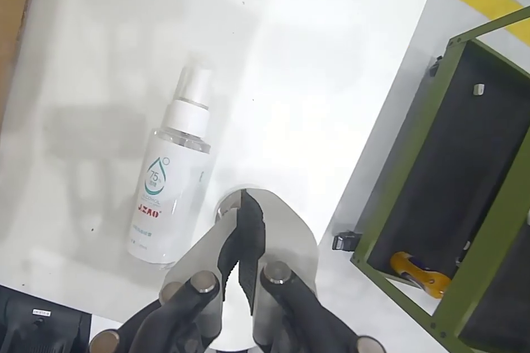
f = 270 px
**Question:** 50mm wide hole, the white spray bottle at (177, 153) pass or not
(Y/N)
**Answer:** Y

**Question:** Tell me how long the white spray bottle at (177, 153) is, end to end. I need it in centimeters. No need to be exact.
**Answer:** 14cm end to end.

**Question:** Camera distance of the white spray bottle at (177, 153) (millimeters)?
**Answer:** It's about 169mm away.

